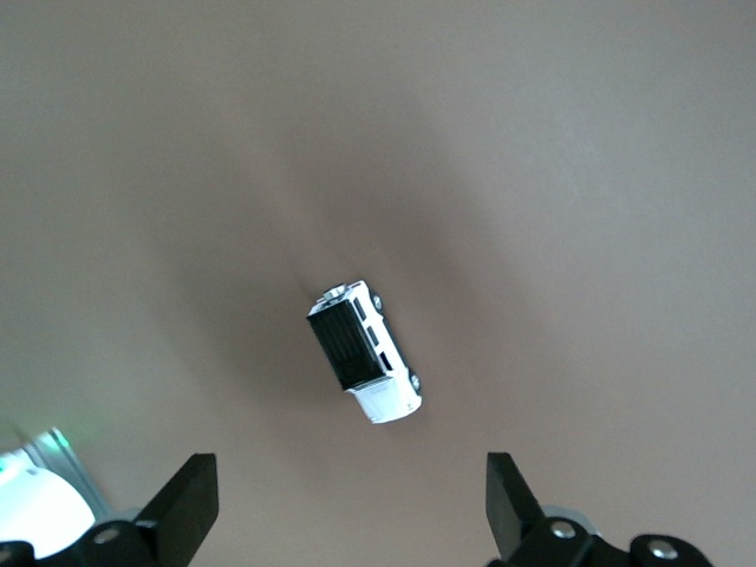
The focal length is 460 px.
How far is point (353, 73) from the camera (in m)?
0.372
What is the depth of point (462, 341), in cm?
40.2
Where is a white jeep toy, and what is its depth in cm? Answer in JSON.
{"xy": [347, 321], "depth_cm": 36.8}
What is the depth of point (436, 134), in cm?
36.7
